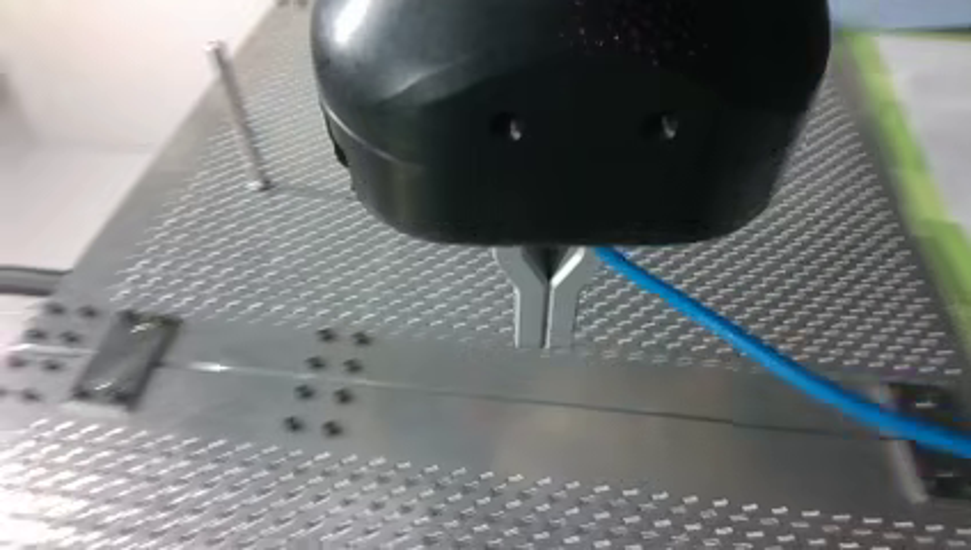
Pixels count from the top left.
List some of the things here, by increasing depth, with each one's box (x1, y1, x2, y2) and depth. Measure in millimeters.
1. black metal bracket: [889, 383, 971, 504], 486 mm
2. black metal bracket: [73, 312, 181, 408], 552 mm
3. metal rod: [206, 41, 273, 190], 618 mm
4. black cable: [0, 266, 69, 298], 669 mm

